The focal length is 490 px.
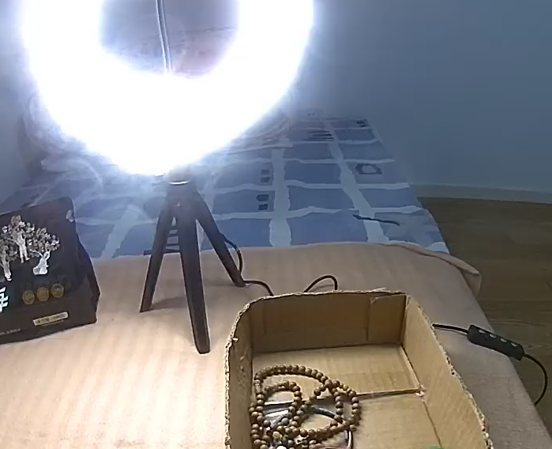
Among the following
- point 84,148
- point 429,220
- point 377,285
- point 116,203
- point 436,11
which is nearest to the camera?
point 377,285

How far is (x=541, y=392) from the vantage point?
0.85m

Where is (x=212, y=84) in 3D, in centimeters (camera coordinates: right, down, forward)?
(-6.3, -13.4, 45.0)

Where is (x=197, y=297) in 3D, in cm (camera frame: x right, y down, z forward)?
(-8.6, 7.6, 51.6)

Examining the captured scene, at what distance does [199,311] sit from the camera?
515 millimetres

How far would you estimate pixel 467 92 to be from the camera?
1.69 m

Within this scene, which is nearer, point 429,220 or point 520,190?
point 429,220

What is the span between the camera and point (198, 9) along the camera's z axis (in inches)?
16.60

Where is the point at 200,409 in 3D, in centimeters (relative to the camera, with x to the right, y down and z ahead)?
(-7.3, 16.5, 42.1)

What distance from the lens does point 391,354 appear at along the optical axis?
463 millimetres

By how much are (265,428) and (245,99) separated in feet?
0.96

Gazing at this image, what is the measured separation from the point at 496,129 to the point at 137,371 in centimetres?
168.9

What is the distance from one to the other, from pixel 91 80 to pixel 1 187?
873 millimetres

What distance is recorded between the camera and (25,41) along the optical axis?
1.21 metres

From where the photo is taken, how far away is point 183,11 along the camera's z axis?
42.8 centimetres

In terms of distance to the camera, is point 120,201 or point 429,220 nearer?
point 429,220

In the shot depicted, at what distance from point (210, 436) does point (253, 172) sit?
30.59 inches

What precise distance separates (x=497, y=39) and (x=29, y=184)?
5.299ft

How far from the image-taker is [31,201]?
1.09m

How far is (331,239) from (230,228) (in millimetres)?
177

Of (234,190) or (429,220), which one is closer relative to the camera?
(429,220)

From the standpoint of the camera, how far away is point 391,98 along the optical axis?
5.666 ft

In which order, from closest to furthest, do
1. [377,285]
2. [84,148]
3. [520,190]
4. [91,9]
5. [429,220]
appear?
[91,9]
[377,285]
[429,220]
[84,148]
[520,190]
